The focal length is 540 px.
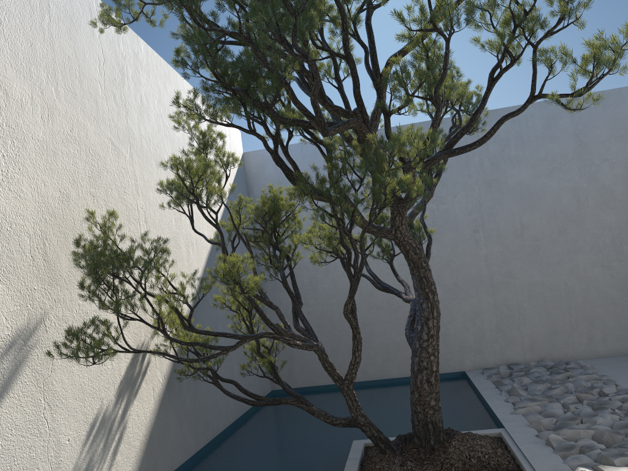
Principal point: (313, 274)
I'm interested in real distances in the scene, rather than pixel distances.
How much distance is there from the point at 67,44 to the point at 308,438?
3.02 meters

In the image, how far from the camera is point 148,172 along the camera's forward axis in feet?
12.2

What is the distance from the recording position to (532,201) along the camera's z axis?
18.9 feet

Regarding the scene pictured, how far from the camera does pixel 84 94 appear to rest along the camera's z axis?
9.98 ft

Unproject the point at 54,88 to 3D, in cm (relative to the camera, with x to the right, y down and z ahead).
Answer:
(-132, -95, 277)

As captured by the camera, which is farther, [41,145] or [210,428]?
[210,428]

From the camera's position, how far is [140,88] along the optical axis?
148 inches

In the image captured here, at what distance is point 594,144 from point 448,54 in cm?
436

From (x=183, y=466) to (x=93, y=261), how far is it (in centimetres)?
198

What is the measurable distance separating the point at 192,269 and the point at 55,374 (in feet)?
6.20

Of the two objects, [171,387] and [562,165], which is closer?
[171,387]

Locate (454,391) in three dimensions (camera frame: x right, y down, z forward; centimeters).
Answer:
(132, 110, 510)

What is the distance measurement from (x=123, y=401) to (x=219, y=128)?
3288mm

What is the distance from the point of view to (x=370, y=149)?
2765mm

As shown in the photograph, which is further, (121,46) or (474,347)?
(474,347)

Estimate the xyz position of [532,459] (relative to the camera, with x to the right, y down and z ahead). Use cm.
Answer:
(116, 99, 289)

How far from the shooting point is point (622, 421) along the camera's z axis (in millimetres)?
3328

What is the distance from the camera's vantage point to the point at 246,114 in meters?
2.51

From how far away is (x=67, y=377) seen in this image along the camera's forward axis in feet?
8.41

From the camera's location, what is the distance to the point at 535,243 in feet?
18.8

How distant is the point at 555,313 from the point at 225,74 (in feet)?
14.9

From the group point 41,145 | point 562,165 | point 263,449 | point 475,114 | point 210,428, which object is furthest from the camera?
point 562,165

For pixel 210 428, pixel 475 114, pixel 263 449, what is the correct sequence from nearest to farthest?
pixel 475 114 < pixel 263 449 < pixel 210 428
